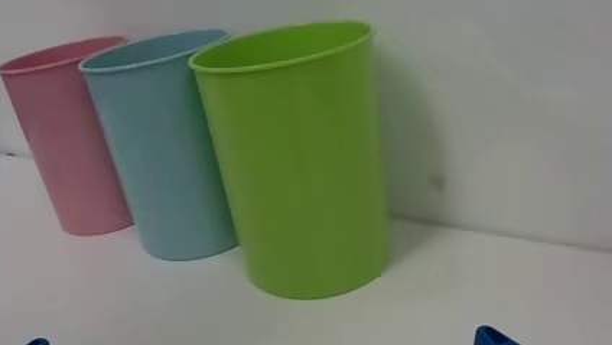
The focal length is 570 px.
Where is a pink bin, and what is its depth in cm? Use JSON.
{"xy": [49, 95], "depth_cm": 64.9}
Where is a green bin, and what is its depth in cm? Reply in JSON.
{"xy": [295, 137], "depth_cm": 45.7}
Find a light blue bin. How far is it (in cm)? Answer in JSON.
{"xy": [150, 113], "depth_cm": 55.6}
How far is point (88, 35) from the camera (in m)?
0.807
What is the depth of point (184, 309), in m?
0.548
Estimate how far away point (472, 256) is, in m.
0.541
